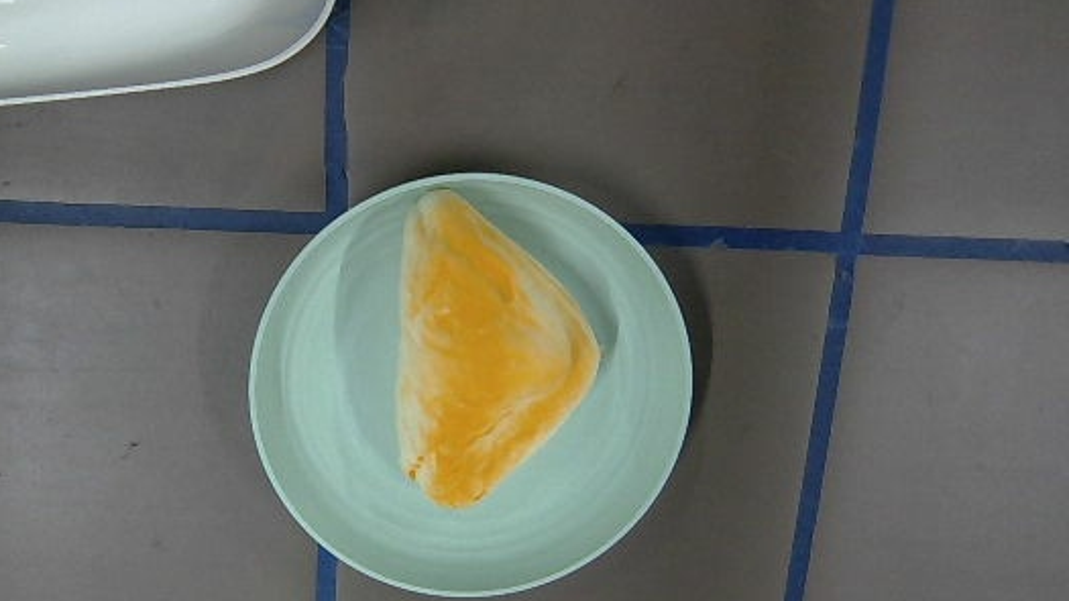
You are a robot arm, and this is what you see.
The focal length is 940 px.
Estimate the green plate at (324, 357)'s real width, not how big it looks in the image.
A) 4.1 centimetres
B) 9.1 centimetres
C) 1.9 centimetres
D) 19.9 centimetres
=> D) 19.9 centimetres
